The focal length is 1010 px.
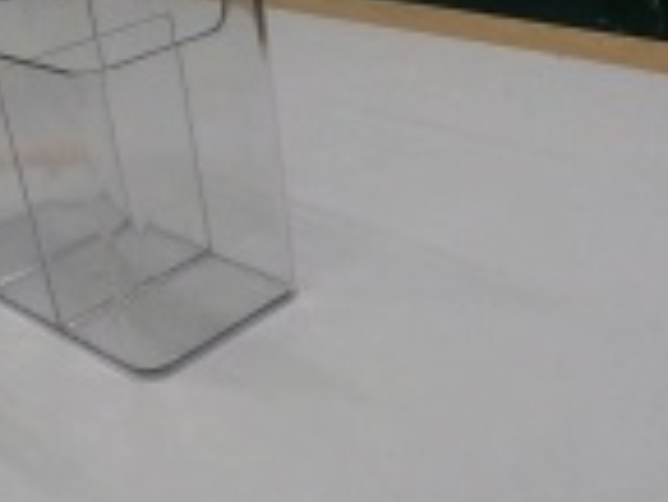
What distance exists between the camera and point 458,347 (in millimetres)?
273

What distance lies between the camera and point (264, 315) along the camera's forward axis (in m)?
0.30

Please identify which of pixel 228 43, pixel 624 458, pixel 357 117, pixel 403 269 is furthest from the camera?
pixel 357 117

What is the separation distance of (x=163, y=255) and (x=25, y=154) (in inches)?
1.76

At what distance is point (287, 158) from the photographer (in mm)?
397

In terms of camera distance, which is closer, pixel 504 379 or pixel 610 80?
pixel 504 379

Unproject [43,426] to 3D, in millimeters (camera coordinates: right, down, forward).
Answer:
(-75, 45, 258)

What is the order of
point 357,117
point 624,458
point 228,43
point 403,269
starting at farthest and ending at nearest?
point 357,117, point 403,269, point 228,43, point 624,458

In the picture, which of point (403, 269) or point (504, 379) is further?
point (403, 269)

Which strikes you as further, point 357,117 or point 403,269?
point 357,117

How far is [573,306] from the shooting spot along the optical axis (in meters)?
0.29

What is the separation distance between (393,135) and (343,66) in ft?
0.31

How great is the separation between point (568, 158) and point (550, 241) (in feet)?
0.21

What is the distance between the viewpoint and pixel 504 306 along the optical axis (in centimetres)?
28.9

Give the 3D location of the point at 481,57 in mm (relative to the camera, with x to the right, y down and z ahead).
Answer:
(72, -94, 486)

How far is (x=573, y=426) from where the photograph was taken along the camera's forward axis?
0.24 meters

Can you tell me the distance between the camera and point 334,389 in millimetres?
262

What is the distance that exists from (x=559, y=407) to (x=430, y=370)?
0.04m

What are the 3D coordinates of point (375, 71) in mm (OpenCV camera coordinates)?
(20, -87, 482)

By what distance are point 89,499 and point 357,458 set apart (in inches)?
2.46

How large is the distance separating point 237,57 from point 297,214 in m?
0.10

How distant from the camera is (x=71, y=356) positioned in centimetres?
28.6

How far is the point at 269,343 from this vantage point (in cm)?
28.3
